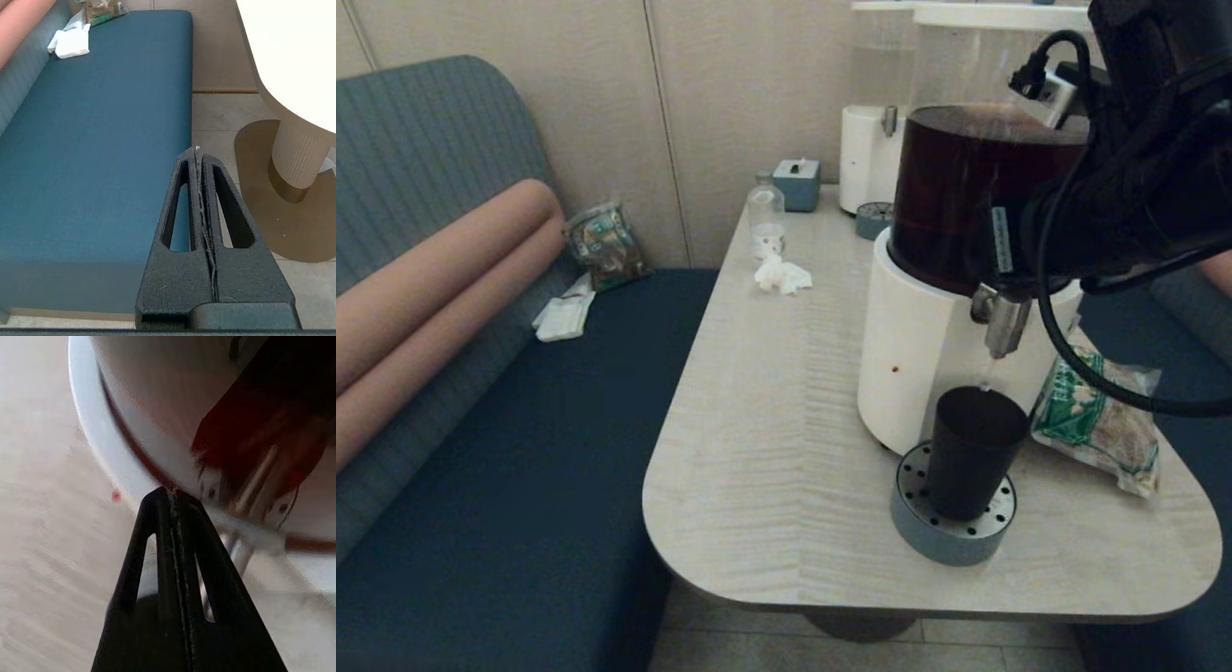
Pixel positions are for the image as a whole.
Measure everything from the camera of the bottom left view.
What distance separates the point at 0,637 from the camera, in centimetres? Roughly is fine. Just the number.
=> 35
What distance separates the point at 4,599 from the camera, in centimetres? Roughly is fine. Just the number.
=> 36
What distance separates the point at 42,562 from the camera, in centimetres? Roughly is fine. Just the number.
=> 37
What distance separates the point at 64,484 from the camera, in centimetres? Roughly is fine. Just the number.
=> 38
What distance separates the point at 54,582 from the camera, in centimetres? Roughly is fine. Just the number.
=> 36
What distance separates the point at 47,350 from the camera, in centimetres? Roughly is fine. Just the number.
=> 41
